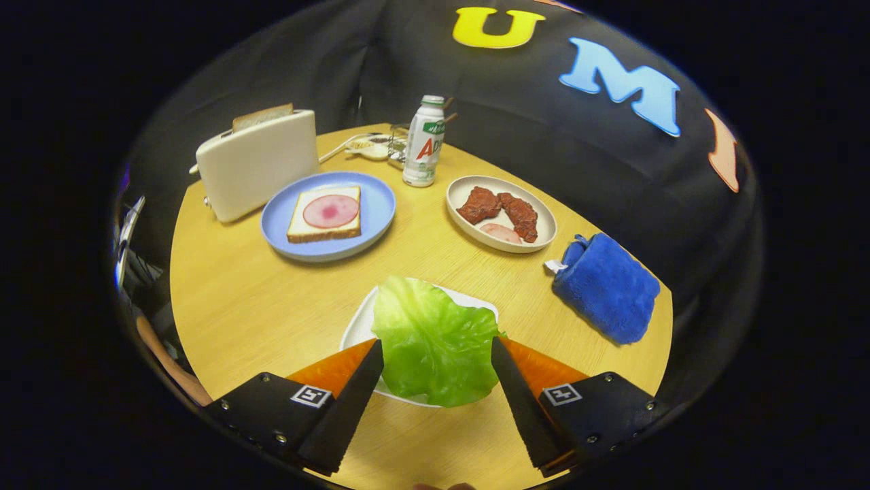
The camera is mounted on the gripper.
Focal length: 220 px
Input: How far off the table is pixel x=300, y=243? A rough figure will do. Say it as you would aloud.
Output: zero inches
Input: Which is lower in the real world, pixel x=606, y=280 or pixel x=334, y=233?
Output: pixel x=334, y=233
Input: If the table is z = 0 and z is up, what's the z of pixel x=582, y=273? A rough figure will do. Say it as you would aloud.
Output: two inches
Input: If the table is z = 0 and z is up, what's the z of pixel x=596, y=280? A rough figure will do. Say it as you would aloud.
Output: two inches
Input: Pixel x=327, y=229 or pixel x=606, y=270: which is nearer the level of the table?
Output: pixel x=327, y=229
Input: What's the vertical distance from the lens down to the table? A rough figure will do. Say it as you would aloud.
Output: nine inches
